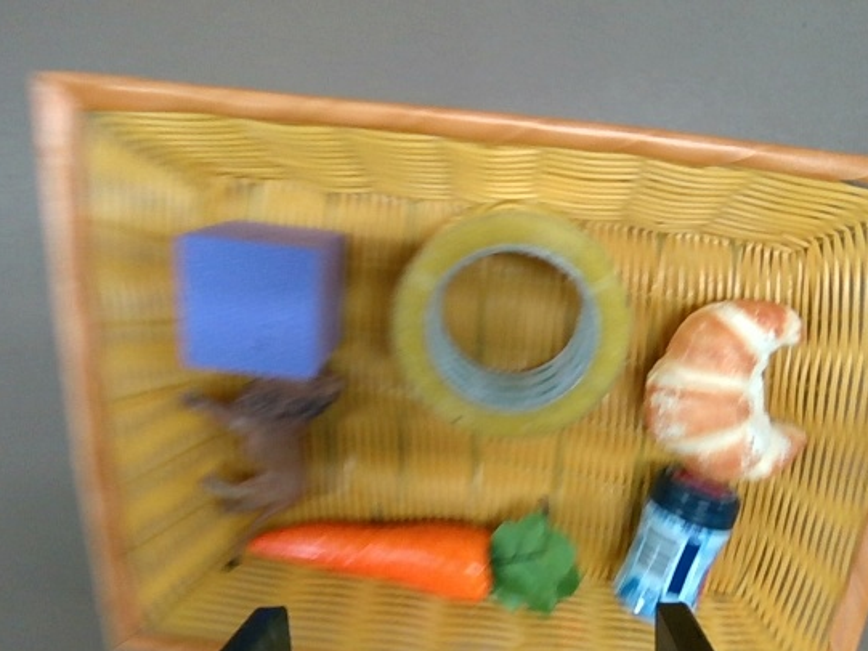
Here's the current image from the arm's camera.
**Question:** If the tape is towed to the left on screen, is it being pulled toward the croissant?
**Answer:** no

**Question:** If this picture were rotated 90 degrees counterclockwise, which of the croissant or the carrot would be further left?
**Answer:** the croissant

**Question:** If a banner gradually covered the image from the top down, which of the croissant or the carrot would be hidden first?
**Answer:** the croissant

**Question:** Should someone behind the camera, looking the same way, grab the cube at (x=260, y=297) with their right or left hand to avoid reaching across their body?
**Answer:** left

